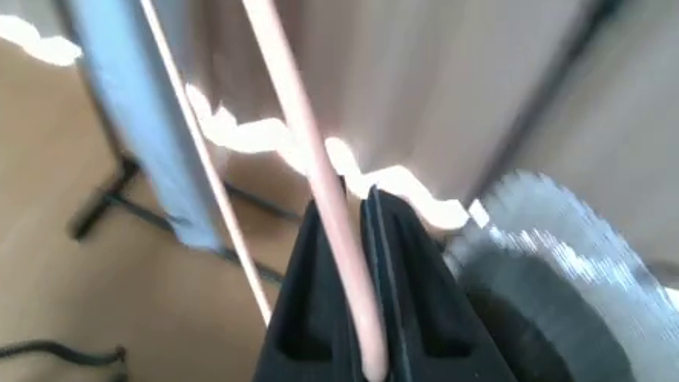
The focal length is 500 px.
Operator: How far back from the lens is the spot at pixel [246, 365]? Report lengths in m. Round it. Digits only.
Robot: 0.96
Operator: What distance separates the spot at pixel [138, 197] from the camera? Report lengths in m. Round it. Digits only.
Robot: 1.10
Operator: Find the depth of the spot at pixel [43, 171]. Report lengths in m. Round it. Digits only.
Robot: 1.09
